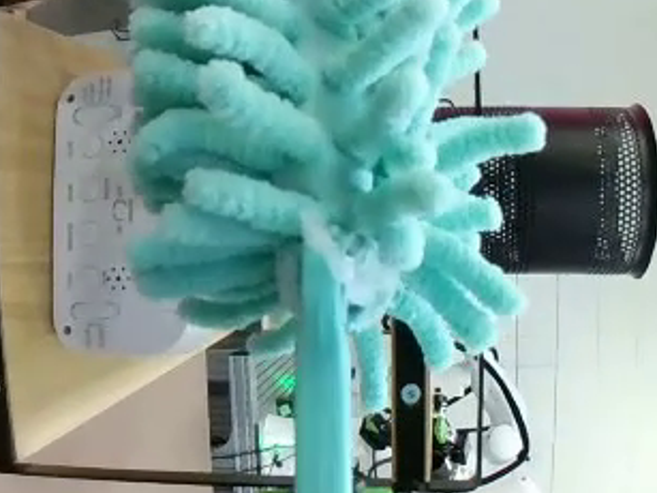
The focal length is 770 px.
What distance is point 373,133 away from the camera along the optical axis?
0.412 feet

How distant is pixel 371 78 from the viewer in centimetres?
12.7

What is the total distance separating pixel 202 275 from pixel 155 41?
0.042 metres

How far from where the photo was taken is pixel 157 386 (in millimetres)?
957

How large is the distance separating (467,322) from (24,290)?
0.242 metres

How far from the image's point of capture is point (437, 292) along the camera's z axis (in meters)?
0.145

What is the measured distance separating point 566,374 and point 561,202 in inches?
137.69

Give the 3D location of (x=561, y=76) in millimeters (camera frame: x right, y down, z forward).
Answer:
(1137, -854, 3633)

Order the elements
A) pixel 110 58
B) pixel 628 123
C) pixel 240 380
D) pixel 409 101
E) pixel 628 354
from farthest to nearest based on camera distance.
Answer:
pixel 628 354 → pixel 240 380 → pixel 110 58 → pixel 628 123 → pixel 409 101

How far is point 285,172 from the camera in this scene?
0.128 metres

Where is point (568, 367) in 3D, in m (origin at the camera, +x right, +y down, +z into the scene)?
(1.171, 0.568, 3.601)

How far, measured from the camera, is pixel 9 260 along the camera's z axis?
1.037 ft

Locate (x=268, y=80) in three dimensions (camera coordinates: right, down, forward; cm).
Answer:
(-1.0, -2.8, 12.8)

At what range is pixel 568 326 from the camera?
11.824 ft

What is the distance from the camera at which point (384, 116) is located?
12.5cm

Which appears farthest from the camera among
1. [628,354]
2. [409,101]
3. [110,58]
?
[628,354]

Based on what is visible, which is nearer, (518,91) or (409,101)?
(409,101)

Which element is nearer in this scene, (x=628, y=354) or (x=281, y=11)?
(x=281, y=11)

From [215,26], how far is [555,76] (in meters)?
3.784

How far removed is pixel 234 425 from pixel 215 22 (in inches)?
95.72

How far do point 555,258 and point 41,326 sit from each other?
0.776ft

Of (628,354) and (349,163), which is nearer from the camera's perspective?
(349,163)

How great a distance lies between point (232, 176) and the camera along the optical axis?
121 millimetres
